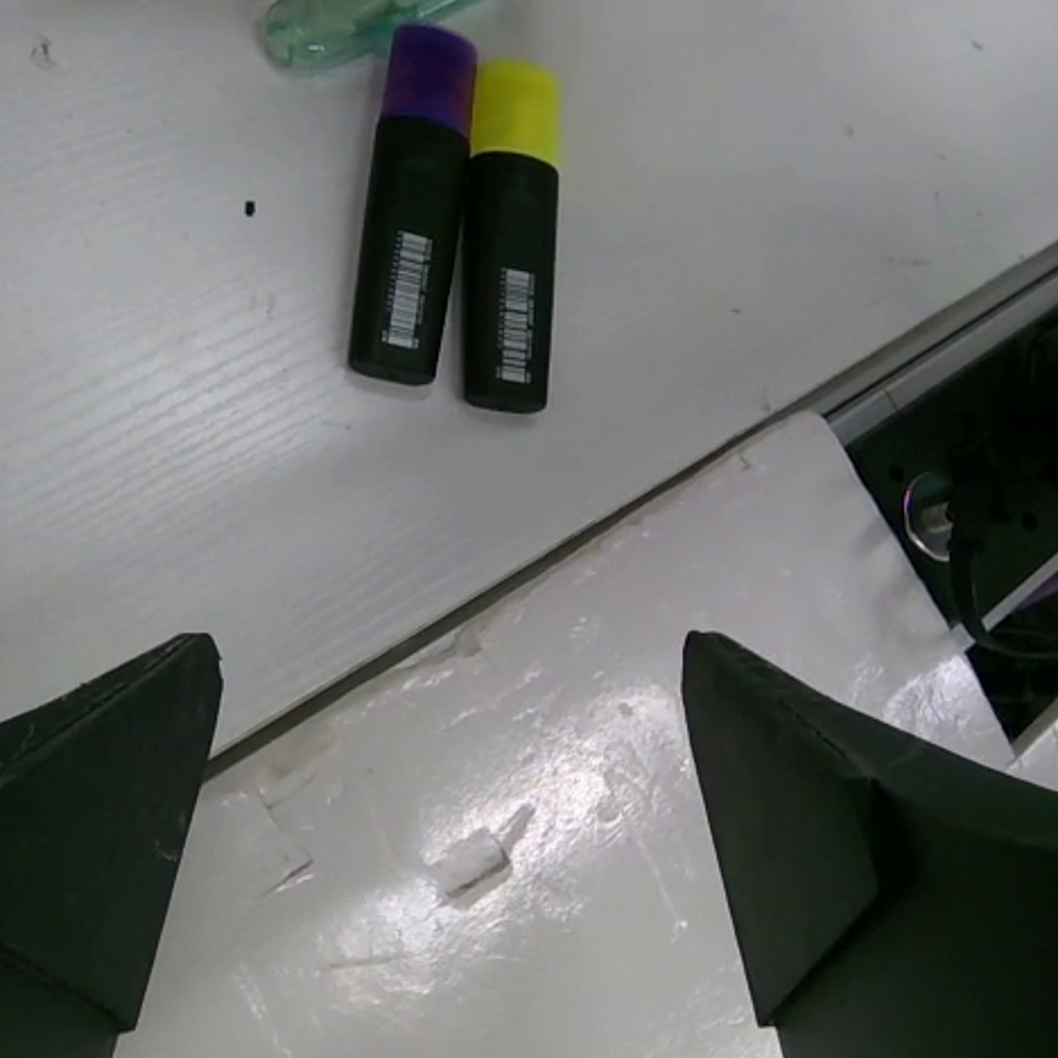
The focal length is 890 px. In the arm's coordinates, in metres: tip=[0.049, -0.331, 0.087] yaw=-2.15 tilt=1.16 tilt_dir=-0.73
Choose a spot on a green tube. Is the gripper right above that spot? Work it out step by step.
Green tube: pixel (308, 35)
Spot straight below the gripper: (352, 694)
Offset right in the image ≈ -0.022 m
Offset up in the image ≈ 0.183 m
Image right, in the arm's axes = (cos(yaw), sin(yaw)) = (cos(-2.15), sin(-2.15)) = (-0.547, -0.837)
Image up, in the arm's axes = (-sin(yaw), cos(yaw)) = (0.837, -0.547)
Move = offset right × image right + offset up × image up = -0.022 × (-0.547, -0.837) + 0.183 × (0.837, -0.547) = (0.165, -0.082) m
New position = tip + move = (0.049, -0.331) + (0.165, -0.082) = (0.214, -0.413) m
Length of the move = √(0.165² + (-0.082)²) = 0.184 m
Lined up (within 0.02 m)? 0.184 ≥ 0.02, so no
